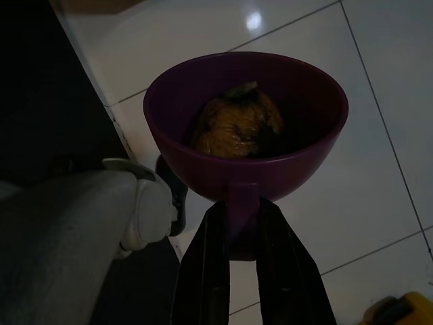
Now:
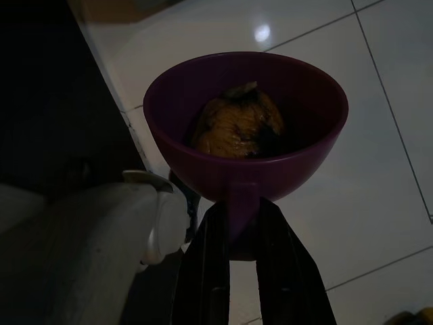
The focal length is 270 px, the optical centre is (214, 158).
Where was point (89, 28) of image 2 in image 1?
[68, 20]
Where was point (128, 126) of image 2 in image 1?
[113, 120]
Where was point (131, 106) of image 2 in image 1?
[115, 100]
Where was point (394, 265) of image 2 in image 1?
[380, 252]
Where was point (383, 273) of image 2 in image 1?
[368, 261]
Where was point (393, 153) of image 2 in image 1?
[379, 143]
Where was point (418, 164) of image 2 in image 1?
[403, 153]
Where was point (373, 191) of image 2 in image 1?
[359, 180]
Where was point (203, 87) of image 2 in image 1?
moved
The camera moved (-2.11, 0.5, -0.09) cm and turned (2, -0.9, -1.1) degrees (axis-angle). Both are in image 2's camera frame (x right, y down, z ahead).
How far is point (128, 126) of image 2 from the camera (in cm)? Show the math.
Match in image 1: (113, 120)
Lens distortion: small
Corrected for the turn = (113, 120) rotated by (-2, 0.9, 1.1) degrees = (119, 128)
Parallax in x = 119 - 128 = -9 px, too small to triangulate
Estimated depth ≈ 60.7 cm
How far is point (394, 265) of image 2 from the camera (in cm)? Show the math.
Match in image 1: (380, 252)
Lens distortion: too large to triangulate
Estimated depth ≈ 64.6 cm
